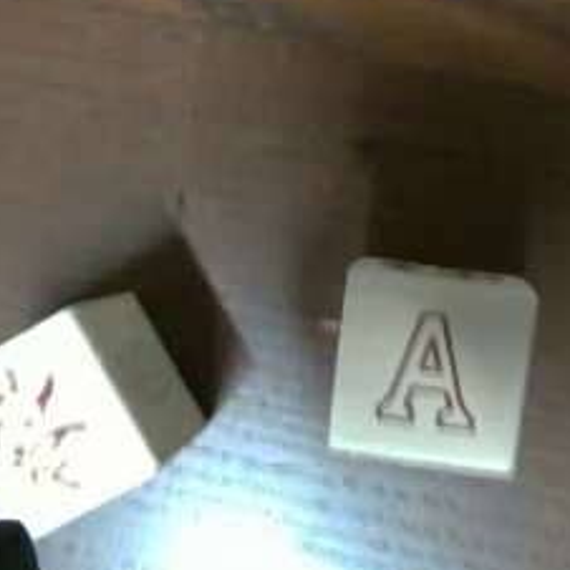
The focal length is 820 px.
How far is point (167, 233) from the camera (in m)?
0.16
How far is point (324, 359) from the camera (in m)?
0.16
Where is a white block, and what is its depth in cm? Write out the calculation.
Location: (66, 409)
Edge pixels: (22, 333), (114, 495)
Apparent span = √((114 - 22)² + (495 - 333)²) = 186 px
Actual span ≈ 3.0 cm
Distance = focal length × actual span / apparent span = 820 × 3.0 / 186 = 13.2 cm
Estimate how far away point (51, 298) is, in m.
0.16
